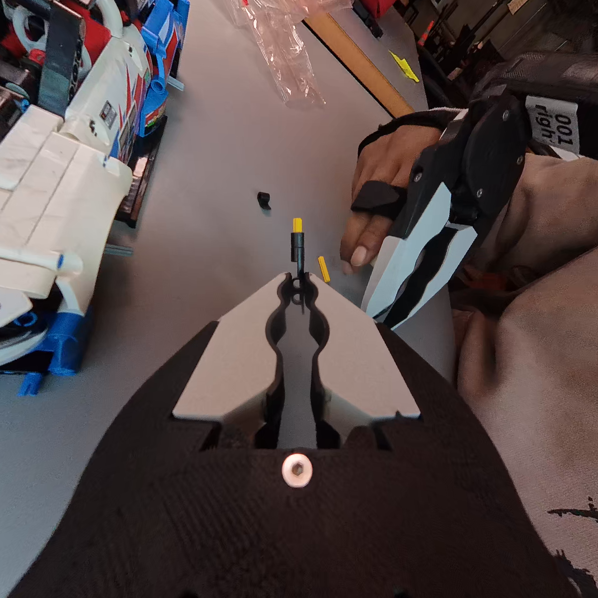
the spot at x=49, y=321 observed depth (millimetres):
84
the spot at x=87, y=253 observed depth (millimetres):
87
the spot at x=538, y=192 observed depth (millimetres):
302
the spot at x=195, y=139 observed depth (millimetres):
194
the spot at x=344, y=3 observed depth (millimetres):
413
